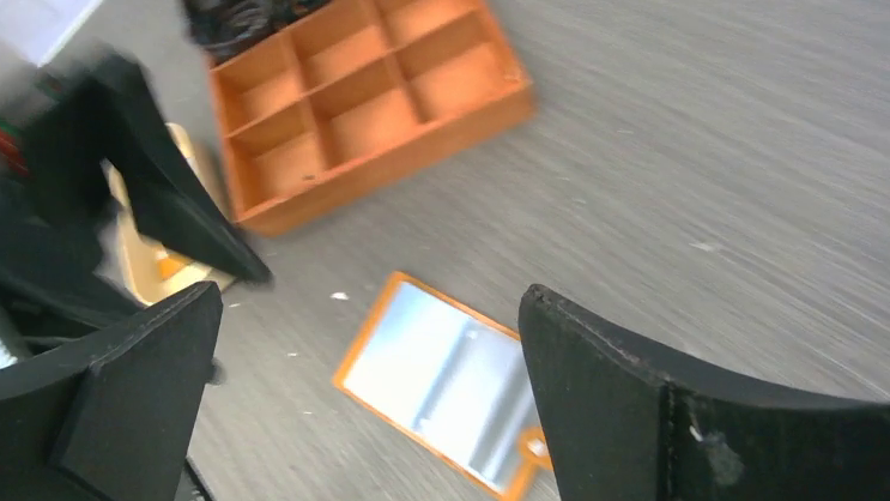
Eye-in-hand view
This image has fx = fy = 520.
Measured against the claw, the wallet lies right.
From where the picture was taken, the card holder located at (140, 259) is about 500 millimeters away.
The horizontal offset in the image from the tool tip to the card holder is 224 millimeters to the left.
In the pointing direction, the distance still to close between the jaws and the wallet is 75 millimeters.
